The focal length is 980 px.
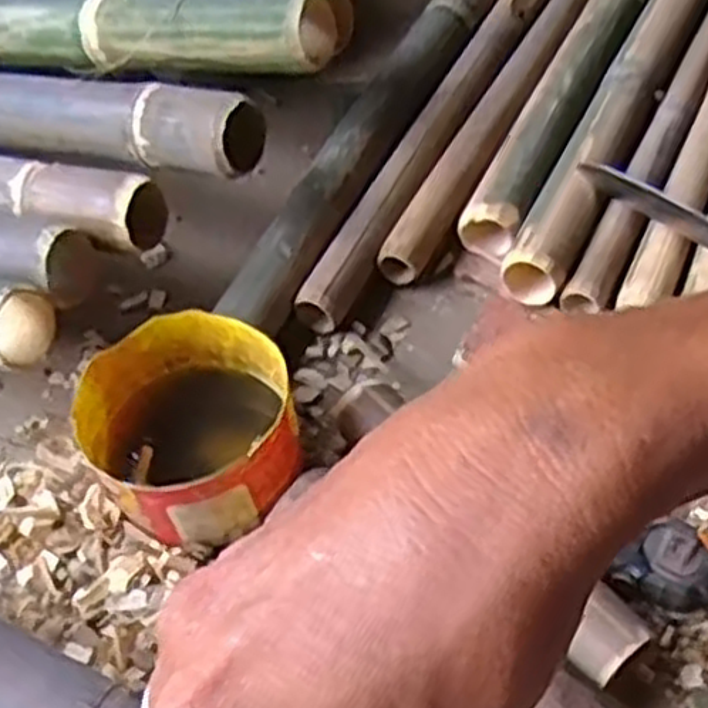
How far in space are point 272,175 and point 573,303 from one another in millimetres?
328

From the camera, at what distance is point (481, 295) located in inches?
32.70

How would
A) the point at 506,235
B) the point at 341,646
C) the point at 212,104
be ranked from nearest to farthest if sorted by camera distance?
the point at 341,646 < the point at 212,104 < the point at 506,235

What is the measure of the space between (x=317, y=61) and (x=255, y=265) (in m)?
0.186

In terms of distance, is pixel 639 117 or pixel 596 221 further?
pixel 639 117

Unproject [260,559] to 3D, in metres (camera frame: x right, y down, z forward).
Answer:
(-0.018, 0.040, 0.186)

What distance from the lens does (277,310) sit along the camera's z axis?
77.9 centimetres

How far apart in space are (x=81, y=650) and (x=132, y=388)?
0.647 feet

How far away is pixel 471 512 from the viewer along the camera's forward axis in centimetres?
16.6

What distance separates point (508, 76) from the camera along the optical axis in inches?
37.00

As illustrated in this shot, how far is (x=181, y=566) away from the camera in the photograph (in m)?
0.679

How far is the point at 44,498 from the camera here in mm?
718

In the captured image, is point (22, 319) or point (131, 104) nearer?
point (22, 319)

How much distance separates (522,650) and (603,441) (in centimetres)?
3.9

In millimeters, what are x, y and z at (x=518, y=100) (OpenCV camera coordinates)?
(151, -232, 913)

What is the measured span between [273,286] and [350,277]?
0.213 ft

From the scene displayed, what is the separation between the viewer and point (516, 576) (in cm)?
16.1

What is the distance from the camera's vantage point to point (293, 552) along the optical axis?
0.593 feet

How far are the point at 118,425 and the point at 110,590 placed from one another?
0.129 m

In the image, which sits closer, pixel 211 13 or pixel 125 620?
pixel 125 620

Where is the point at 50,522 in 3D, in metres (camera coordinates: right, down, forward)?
(-0.222, 0.123, 0.708)

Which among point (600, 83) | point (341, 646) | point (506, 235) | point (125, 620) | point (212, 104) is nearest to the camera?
point (341, 646)

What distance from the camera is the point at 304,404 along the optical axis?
0.778 metres
